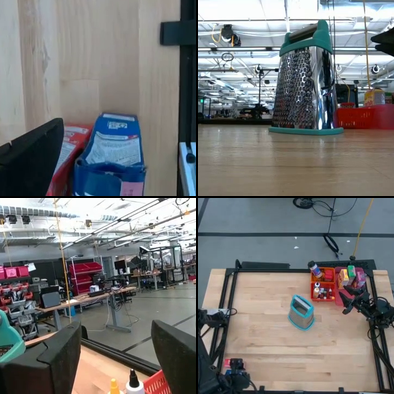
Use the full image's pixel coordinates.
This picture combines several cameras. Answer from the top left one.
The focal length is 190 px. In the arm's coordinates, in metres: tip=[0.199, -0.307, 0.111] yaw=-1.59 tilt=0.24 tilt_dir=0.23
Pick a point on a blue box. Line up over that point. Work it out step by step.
Blue box: at (111, 151)
Going straight down, the gripper lands at: (126, 94)
Offset right in the image: about -0.011 m
Offset up in the image: about -0.026 m
Image right, in the arm's axes = (cos(yaw), sin(yaw)) = (cos(-1.59), sin(-1.59)) = (-0.019, -1.000)
Image up, in the arm's axes = (-sin(yaw), cos(yaw)) = (1.000, -0.019)
Move = offset right * image right + offset up * image up = -0.011 * (-0.019, -1.000) + (-0.026) * (1.000, -0.019) = (-0.026, 0.011) m
Goal = tip + move = (0.199, -0.307) + (-0.026, 0.011) = (0.173, -0.296) m
Length of the move = sqrt((-0.026)^2 + 0.011^2) = 0.028 m
Lined up before the move (within 0.02 m)? 0.028 >= 0.02, so no
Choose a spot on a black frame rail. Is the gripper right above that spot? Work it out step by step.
Black frame rail: at (188, 70)
Going straight down, the gripper lands at: (126, 94)
Offset right in the image: about 0.067 m
Offset up in the image: about 0.027 m
Image right, in the arm's axes = (cos(yaw), sin(yaw)) = (cos(-1.59), sin(-1.59)) = (-0.019, -1.000)
Image up, in the arm's axes = (-sin(yaw), cos(yaw)) = (1.000, -0.019)
Move = offset right * image right + offset up * image up = 0.067 * (-0.019, -1.000) + 0.027 * (1.000, -0.019) = (0.026, -0.068) m
Goal = tip + move = (0.199, -0.307) + (0.026, -0.068) = (0.225, -0.375) m
Length of the move = sqrt(0.026^2 + (-0.068)^2) = 0.073 m
Lined up (within 0.02 m)? 0.073 >= 0.02, so no
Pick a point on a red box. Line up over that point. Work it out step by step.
Red box: at (70, 148)
Going straight down, the gripper lands at: (126, 94)
Offset right in the image: about -0.049 m
Offset up in the image: about -0.038 m
Image right, in the arm's axes = (cos(yaw), sin(yaw)) = (cos(-1.59), sin(-1.59)) = (-0.019, -1.000)
Image up, in the arm's axes = (-sin(yaw), cos(yaw)) = (1.000, -0.019)
Move = offset right * image right + offset up * image up = -0.049 * (-0.019, -1.000) + (-0.038) * (1.000, -0.019) = (-0.037, 0.050) m
Goal = tip + move = (0.199, -0.307) + (-0.037, 0.050) = (0.162, -0.257) m
Length of the move = sqrt((-0.037)^2 + 0.050^2) = 0.062 m
Lined up before the move (within 0.02 m)? 0.062 >= 0.02, so no
